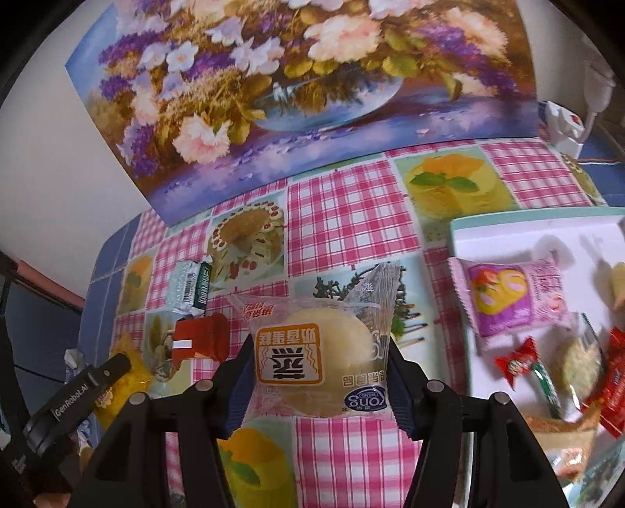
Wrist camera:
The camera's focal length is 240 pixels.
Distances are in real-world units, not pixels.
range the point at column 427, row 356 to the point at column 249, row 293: 6.7 inches
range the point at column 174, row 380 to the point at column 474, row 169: 16.1 inches
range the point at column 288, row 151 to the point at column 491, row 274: 9.5 inches
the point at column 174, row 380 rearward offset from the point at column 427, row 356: 2.8 inches
